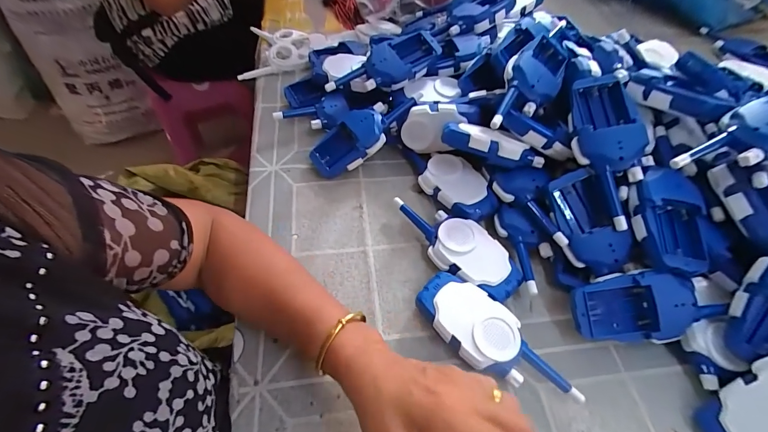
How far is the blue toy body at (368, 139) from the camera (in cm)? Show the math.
Edges: (320, 104), (416, 104)
Physical size ~ 12.9 cm
Size in pixels = 416 - 320 = 96 px
Focal length ~ 340 px
Depth = focal length * physical size / size in pixels = 340 * 12.9 / 96 = 45.7 cm
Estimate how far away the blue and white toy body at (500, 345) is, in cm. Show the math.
Edges: (448, 272), (580, 403)
Physical size ~ 17.9 cm
Size in pixels = sqrt((580 - 448)**2 + (403 - 272)**2) = 186 px
Depth = focal length * physical size / size in pixels = 340 * 17.9 / 186 = 32.7 cm
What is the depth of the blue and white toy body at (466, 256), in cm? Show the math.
Edges: (394, 202), (522, 273)
Physical size ~ 17.1 cm
Size in pixels = sqrt((522 - 394)**2 + (273 - 202)**2) = 146 px
Depth = focal length * physical size / size in pixels = 340 * 17.1 / 146 = 39.8 cm
